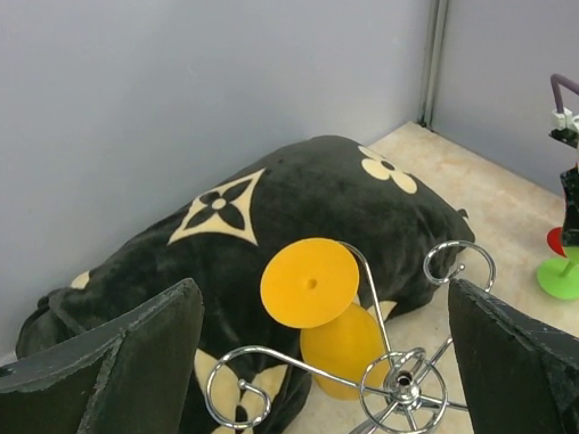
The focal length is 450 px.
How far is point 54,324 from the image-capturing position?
0.537 m

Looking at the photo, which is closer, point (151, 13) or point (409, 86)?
point (151, 13)

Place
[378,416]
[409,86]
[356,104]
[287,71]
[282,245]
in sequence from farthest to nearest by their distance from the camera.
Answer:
[409,86]
[356,104]
[287,71]
[282,245]
[378,416]

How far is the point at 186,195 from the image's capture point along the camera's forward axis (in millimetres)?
765

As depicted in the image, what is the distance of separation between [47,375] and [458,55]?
3.289ft

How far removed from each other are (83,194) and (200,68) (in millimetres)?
243

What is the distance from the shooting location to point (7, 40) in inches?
19.91

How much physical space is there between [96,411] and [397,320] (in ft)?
2.093

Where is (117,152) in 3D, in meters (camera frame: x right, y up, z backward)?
(-0.241, 0.091, -0.650)

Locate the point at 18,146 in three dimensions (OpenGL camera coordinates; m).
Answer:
(-0.328, 0.085, -0.566)

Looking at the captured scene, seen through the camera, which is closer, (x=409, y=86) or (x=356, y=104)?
(x=356, y=104)

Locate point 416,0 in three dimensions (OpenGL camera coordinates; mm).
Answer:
(249, 423, -864)

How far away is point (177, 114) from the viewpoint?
677 millimetres

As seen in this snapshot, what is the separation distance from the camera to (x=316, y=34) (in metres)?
0.761

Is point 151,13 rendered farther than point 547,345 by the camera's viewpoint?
Yes

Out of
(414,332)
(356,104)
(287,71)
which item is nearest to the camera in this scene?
(414,332)

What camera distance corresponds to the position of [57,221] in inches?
25.49

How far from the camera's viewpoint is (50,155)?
23.41 inches

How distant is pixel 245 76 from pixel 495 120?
1.797ft

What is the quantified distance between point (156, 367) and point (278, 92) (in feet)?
2.333

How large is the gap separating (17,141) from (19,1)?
15.8 centimetres

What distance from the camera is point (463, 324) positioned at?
126mm

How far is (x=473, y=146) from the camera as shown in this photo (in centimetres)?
99.1
